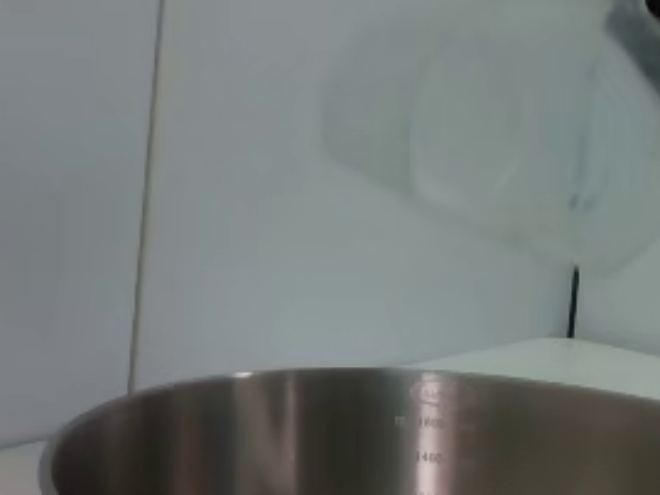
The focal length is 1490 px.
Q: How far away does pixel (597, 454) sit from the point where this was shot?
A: 0.438 m
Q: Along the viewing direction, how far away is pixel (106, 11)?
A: 0.649 m
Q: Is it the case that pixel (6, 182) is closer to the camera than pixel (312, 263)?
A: yes
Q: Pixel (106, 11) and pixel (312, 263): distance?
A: 0.201 m
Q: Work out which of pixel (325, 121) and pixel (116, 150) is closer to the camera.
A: pixel (116, 150)
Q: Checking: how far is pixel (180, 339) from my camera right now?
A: 0.722 m
